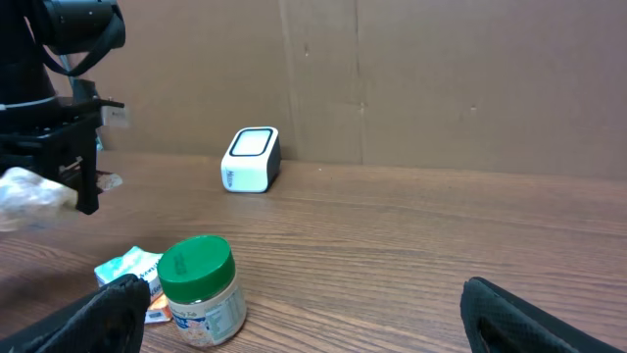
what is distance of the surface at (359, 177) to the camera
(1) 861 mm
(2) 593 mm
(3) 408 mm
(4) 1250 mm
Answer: (2)
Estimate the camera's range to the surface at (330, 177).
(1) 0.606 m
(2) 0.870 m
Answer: (1)
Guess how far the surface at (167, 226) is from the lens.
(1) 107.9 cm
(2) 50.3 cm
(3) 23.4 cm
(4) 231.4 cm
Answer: (2)
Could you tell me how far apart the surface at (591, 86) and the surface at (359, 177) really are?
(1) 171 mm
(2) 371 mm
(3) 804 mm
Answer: (2)
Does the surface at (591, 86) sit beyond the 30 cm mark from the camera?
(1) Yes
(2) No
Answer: (1)
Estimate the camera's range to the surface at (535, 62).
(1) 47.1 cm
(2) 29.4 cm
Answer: (1)
